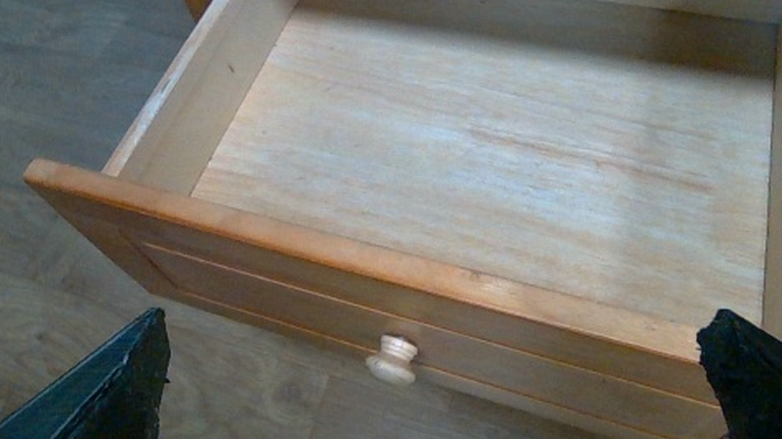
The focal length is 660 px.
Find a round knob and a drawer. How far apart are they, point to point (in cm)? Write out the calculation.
Round knob: pixel (390, 364), depth ~ 30.5 cm
Drawer: pixel (518, 166), depth ~ 39.4 cm
Difference in the image plane ~ 12.3 cm
Depth difference = 39.4 - 30.5 = 8.9 cm
Distance = sqrt(difference in the image plane**2 + depth difference**2) = sqrt(12.3**2 + 8.9**2) = 15.2 cm
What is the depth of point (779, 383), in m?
0.083
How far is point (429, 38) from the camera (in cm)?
45.7
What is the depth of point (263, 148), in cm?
42.9
